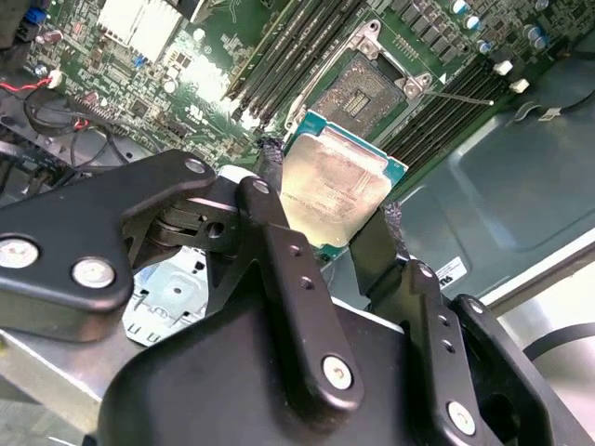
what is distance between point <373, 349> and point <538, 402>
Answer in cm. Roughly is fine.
4 cm.
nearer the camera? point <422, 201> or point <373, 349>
Point <373, 349>.
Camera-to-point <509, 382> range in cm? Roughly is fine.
9 cm.
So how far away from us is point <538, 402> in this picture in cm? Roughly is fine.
8 cm.
